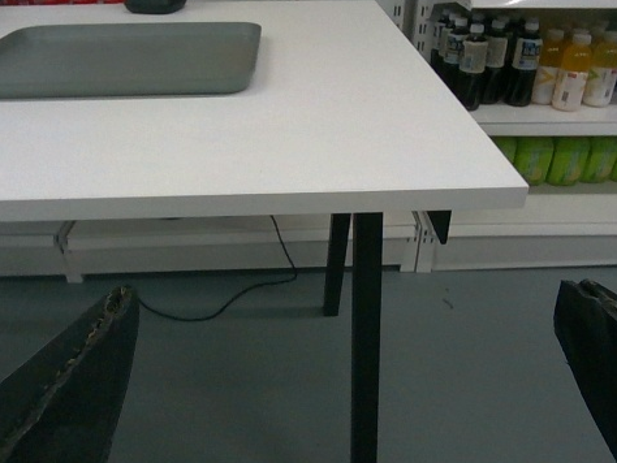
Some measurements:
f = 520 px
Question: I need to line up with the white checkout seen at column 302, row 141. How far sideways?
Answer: 1.1 centimeters left

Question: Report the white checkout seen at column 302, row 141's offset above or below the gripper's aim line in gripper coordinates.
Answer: 13.4 centimeters down

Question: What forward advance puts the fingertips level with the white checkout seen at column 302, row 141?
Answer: 34.5 centimeters

